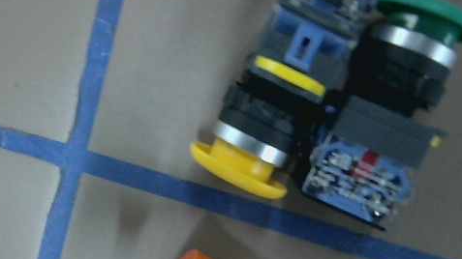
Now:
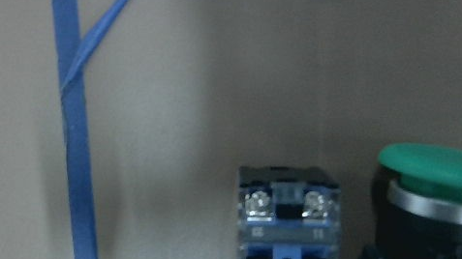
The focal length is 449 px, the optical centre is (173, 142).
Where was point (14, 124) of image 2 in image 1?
out of view
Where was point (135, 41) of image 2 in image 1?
out of view
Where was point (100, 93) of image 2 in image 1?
out of view
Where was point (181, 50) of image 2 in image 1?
out of view
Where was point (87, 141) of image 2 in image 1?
out of view
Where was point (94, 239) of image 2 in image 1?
out of view
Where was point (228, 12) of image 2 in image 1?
out of view
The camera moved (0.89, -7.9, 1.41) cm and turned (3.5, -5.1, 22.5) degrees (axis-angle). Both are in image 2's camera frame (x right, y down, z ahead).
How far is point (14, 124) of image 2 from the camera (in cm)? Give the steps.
Match in image 1: out of view, so can't triangulate
Estimated depth ~ 18.0 cm
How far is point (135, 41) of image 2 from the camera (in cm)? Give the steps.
Match in image 1: out of view, so can't triangulate
Estimated depth ~ 17.0 cm
